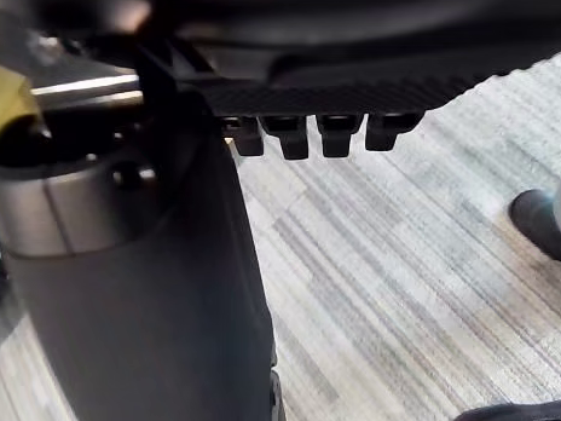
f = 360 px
Please identify which of the surface at (x=424, y=287) and the surface at (x=47, y=419) is nearest the camera.
Answer:
surface at (x=424, y=287)
What is the distance between the camera and the surface at (x=475, y=167) (cm)? Round it. Digits only.
Answer:
54
Tell me whether the surface at (x=445, y=307) is closer to the camera than the surface at (x=336, y=50). Reply YES or NO.
Answer:
NO
Please tell me whether the surface at (x=435, y=59) or the surface at (x=505, y=207) is farther from the camera.
Answer:
surface at (x=505, y=207)
